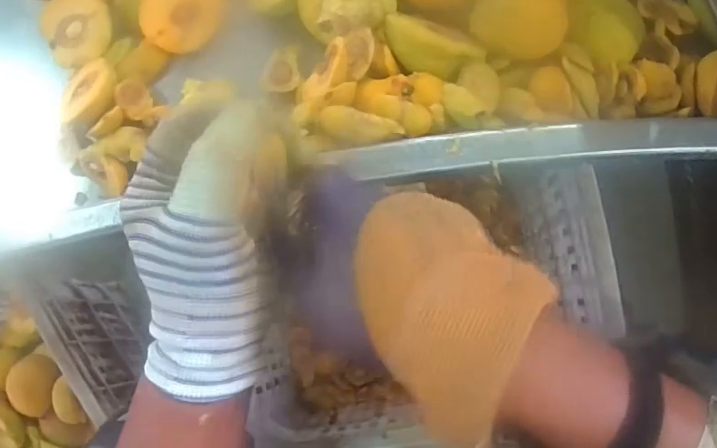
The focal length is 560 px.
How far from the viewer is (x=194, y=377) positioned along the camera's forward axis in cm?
22.4

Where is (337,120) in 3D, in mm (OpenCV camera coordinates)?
(-10, -58, 307)

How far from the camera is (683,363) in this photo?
1.020 feet

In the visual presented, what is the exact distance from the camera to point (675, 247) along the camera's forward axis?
73.3 centimetres

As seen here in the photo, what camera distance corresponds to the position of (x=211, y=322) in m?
0.22

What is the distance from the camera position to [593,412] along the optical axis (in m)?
0.20

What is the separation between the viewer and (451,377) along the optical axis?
202 mm

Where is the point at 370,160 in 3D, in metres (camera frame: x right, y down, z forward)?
(0.007, -0.033, 0.290)

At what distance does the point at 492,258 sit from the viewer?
8.91 inches

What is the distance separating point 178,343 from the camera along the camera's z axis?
221 mm

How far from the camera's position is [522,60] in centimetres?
32.3
